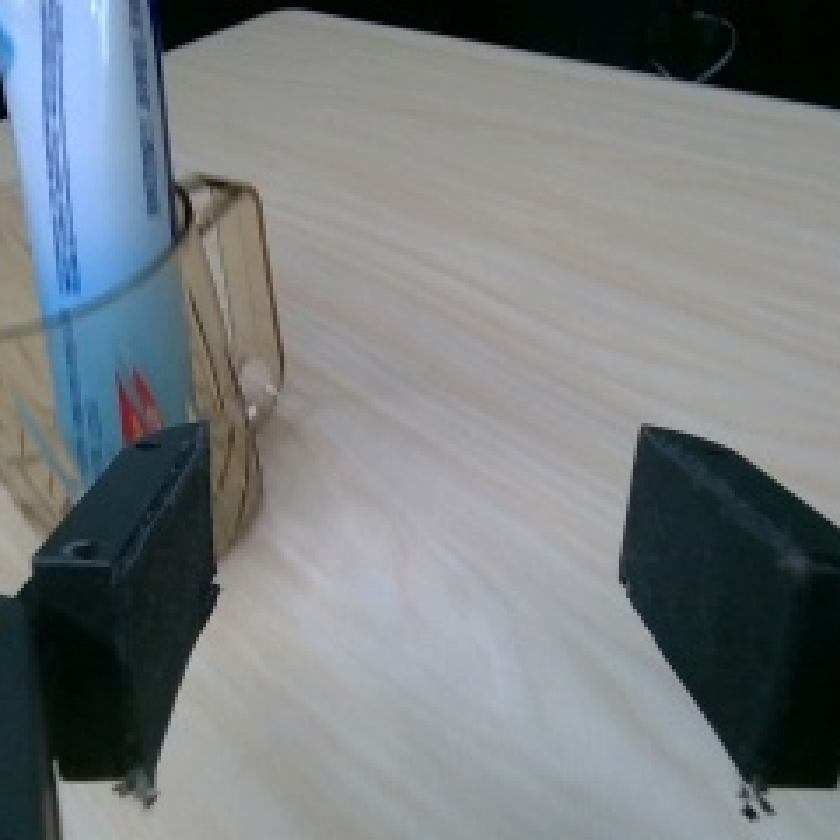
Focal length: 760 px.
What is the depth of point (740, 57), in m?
1.49
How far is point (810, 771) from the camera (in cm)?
7.3
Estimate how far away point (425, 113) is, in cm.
44.6
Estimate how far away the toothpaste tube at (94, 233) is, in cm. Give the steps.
True span ≈ 3.4 cm
Endpoints: (31, 244), (173, 221)
Span in pixels = √((173 - 31)² + (244 - 221)²) = 144 px
Depth = focal length · true span / span in pixels = 760 · 3.4 / 144 = 17.9 cm
